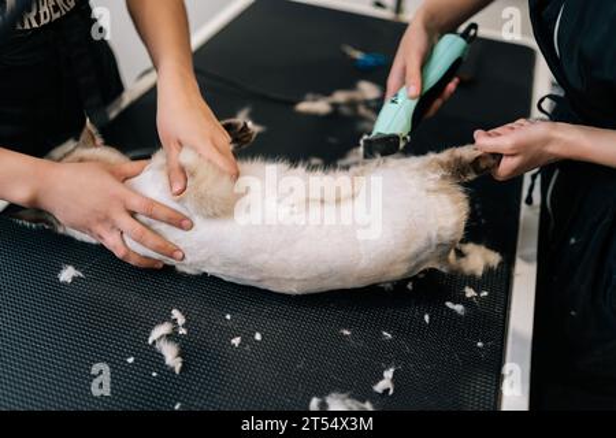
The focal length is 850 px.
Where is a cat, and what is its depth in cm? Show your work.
Location: (310, 219)
Edge pixels: (51, 219), (498, 256)
Apparent size = √((498 - 51)² + (256 - 219)²) = 449 px
Physical size ≈ 45.1 cm
Distance from the camera = focal length · physical size / apparent size = 850 · 45.1 / 449 = 85.4 cm
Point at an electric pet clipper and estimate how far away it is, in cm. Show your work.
Location: (416, 108)
Edge pixels: (368, 158), (475, 23)
Apparent size = √((475 - 368)² + (158 - 23)²) = 172 px
Physical size ≈ 19.2 cm
Distance from the camera = focal length · physical size / apparent size = 850 · 19.2 / 172 = 94.9 cm
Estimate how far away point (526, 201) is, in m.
1.025
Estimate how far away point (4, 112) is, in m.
0.952
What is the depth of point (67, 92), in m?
1.005
